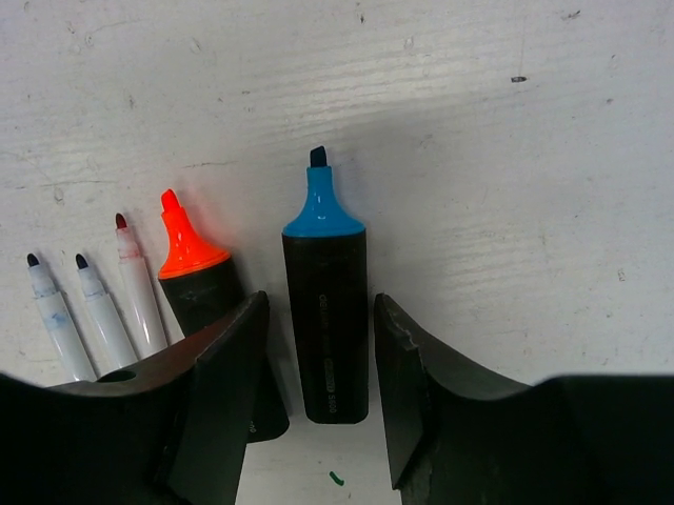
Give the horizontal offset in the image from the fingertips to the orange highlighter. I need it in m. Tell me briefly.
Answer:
From here, 0.040 meters left.
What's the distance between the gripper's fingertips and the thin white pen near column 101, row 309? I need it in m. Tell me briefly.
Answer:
Estimated at 0.084 meters.
